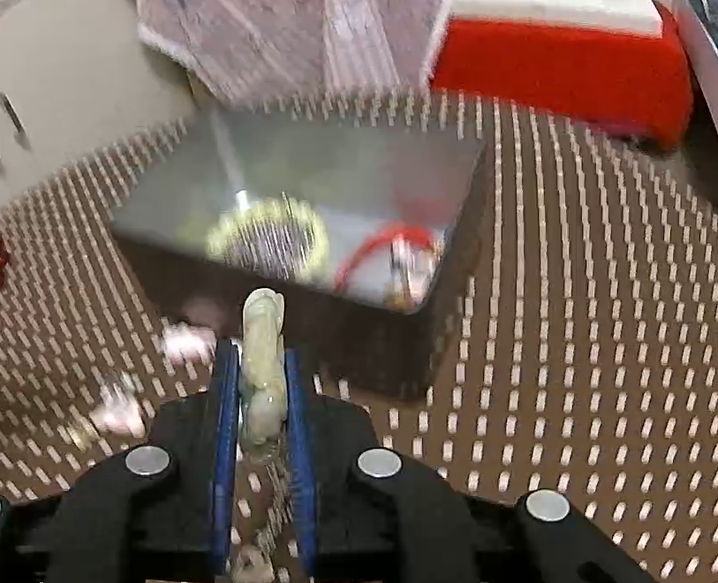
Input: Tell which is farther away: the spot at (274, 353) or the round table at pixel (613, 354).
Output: the round table at pixel (613, 354)
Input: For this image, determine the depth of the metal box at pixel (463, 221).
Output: 7.9 inches
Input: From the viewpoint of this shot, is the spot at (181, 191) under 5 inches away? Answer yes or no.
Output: no
